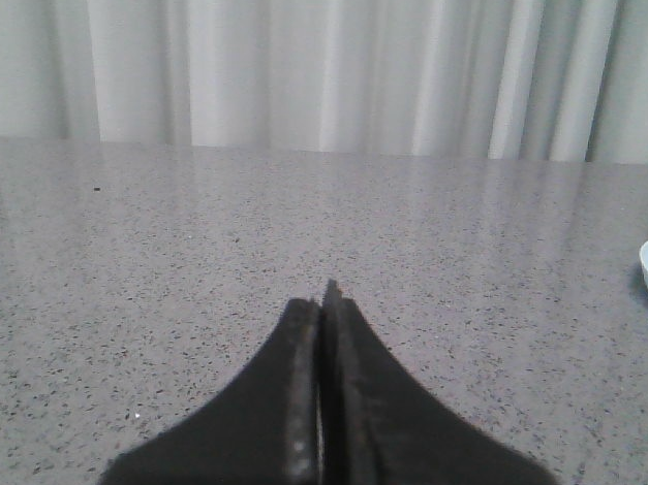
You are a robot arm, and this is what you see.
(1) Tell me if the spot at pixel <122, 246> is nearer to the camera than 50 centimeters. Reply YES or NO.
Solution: YES.
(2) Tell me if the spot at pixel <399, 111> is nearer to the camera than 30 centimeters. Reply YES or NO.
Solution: NO.
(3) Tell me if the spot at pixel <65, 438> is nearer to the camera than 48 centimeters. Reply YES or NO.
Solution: YES.
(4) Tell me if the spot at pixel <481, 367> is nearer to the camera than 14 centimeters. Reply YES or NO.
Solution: NO.
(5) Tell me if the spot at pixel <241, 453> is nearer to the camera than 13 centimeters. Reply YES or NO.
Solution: YES.
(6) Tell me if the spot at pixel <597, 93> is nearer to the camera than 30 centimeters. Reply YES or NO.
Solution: NO.
